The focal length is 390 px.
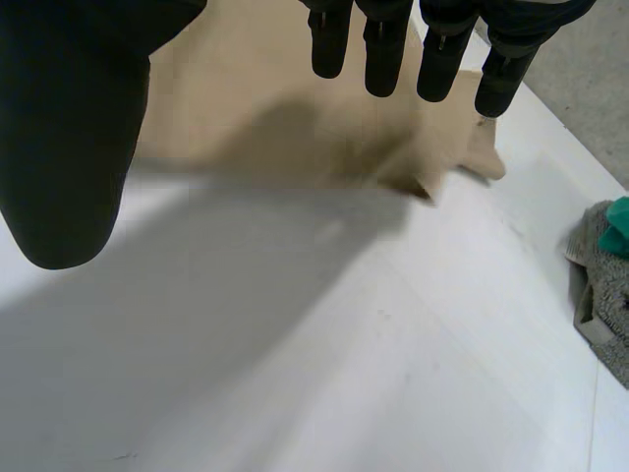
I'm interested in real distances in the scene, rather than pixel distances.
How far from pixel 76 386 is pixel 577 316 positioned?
0.367 metres

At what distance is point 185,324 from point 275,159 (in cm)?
11.8

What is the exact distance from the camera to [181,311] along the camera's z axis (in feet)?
0.546

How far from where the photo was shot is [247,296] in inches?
7.29

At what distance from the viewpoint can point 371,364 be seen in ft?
0.659

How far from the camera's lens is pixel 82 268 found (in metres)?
0.156

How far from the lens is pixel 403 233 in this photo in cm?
26.5

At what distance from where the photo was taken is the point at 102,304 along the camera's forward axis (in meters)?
0.153

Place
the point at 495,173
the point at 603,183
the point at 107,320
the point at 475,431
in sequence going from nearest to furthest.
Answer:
1. the point at 107,320
2. the point at 475,431
3. the point at 495,173
4. the point at 603,183

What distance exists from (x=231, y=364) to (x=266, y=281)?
0.147ft

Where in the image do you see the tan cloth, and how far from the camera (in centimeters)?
[296, 118], 25.8 centimeters

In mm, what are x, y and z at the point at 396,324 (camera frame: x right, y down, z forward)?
(49, 53, 222)

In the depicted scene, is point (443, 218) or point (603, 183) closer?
point (443, 218)

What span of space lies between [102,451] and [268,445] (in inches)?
2.40

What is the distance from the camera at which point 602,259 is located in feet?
1.087

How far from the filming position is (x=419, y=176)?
30.5cm

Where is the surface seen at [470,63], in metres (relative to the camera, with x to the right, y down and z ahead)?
(0.220, -0.234, 0.531)

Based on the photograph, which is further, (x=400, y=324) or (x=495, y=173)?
(x=495, y=173)
